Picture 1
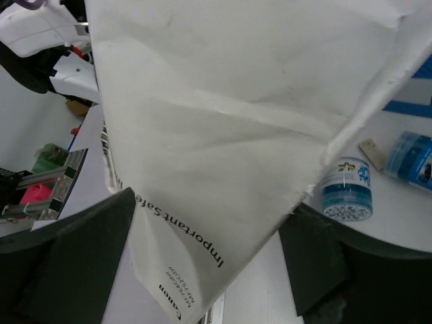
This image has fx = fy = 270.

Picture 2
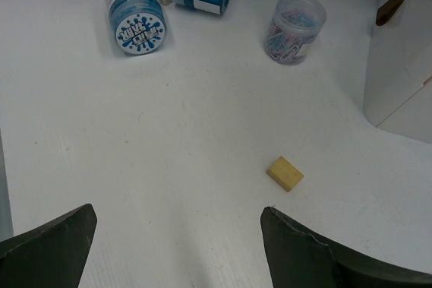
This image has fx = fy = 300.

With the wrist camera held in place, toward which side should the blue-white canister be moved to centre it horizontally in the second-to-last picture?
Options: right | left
left
